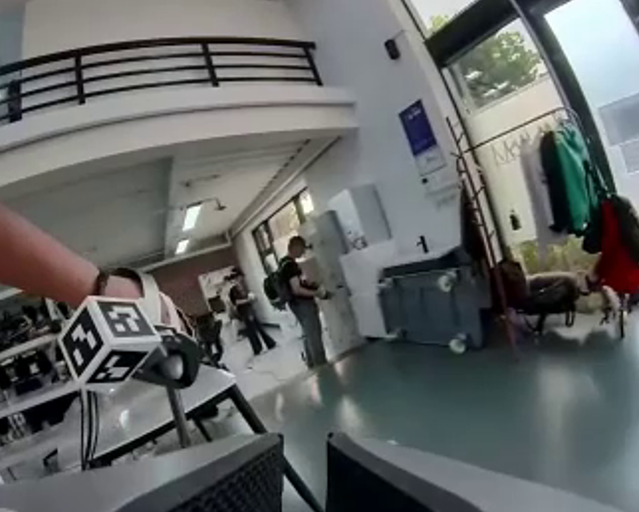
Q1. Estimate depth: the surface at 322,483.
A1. around 120.9 cm

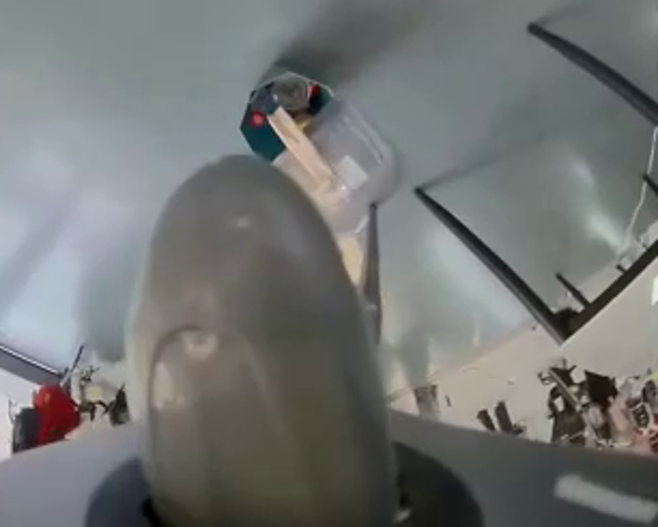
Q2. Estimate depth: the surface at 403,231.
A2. around 132.9 cm

